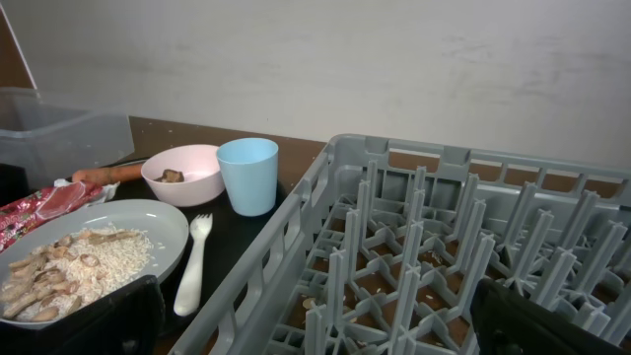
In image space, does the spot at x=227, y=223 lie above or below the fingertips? above
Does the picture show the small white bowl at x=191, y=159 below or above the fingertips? above
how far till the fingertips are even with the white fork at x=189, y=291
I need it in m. 0.158 m
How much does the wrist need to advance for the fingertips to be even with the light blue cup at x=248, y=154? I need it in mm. 337 mm
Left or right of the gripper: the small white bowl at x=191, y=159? left
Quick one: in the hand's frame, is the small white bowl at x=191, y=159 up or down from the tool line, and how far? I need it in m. 0.110 m down
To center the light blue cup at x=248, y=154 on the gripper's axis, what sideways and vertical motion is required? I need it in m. 0.089 m to the left / 0.082 m down
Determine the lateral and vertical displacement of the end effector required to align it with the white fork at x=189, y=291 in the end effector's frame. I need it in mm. 118 mm to the left / 154 mm down
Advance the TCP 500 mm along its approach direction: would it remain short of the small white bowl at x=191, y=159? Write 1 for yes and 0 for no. 0
